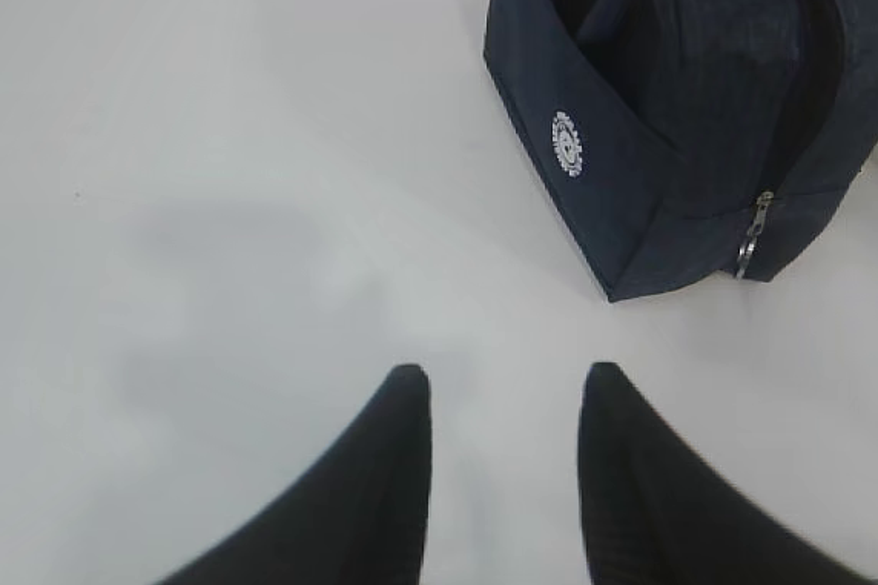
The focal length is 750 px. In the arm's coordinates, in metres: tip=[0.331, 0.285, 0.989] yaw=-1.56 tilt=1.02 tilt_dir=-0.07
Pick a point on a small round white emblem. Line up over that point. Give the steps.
Small round white emblem: pixel (567, 143)
Going straight down, the gripper lands: below the image
Offset right in the image ≈ 0.051 m
Offset up in the image ≈ 0.205 m
Image right, in the arm's axes = (cos(yaw), sin(yaw)) = (cos(-1.56), sin(-1.56)) = (0.011, -1.000)
Image up, in the arm's axes = (-sin(yaw), cos(yaw)) = (1.000, 0.011)
Move = offset right × image right + offset up × image up = 0.051 × (0.011, -1.000) + 0.205 × (1.000, 0.011) = (0.206, -0.049) m
New position = tip + move = (0.331, 0.285) + (0.206, -0.049) = (0.537, 0.236) m
Distance to move = √(0.206² + (-0.049)²) = 0.212 m
Lined up already (within 0.02 m)? 0.212 ≥ 0.02, so no
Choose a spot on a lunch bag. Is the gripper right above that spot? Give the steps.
Lunch bag: pixel (674, 74)
Going straight down, the gripper lands: below the image
Offset right in the image ≈ 0.068 m
Offset up in the image ≈ 0.157 m
Image right, in the arm's axes = (cos(yaw), sin(yaw)) = (cos(-1.56), sin(-1.56)) = (0.011, -1.000)
Image up, in the arm's axes = (-sin(yaw), cos(yaw)) = (1.000, 0.011)
Move = offset right × image right + offset up × image up = 0.068 × (0.011, -1.000) + 0.157 × (1.000, 0.011) = (0.158, -0.066) m
New position = tip + move = (0.331, 0.285) + (0.158, -0.066) = (0.489, 0.219) m
Distance to move = √(0.158² + (-0.066)²) = 0.171 m
Lined up (within 0.02 m)? 0.171 ≥ 0.02, so no
